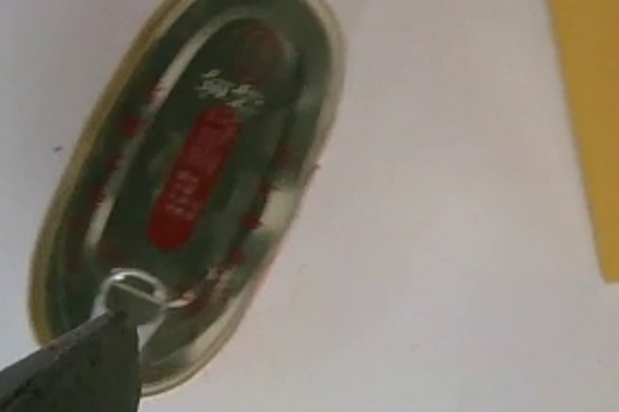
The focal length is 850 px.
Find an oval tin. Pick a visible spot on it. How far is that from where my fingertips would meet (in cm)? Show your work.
Where the fingertips would meet: at (388, 336), depth ≈ 14.9 cm
Oval tin: at (192, 162), depth ≈ 27.4 cm
Forward = object depth − fingertip depth = 27.4 − 14.9 = 12.5 cm
Right of the fingertips ≈ -6.5 cm
Down from the fingertips ≈ -4.1 cm
Total distance = √(forward² + right² + down²) = √(12.5² + (-6.5)² + (-4.1)²) = 14.7 cm
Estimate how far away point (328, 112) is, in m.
0.278
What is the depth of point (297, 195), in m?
0.277
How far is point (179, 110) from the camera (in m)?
0.274
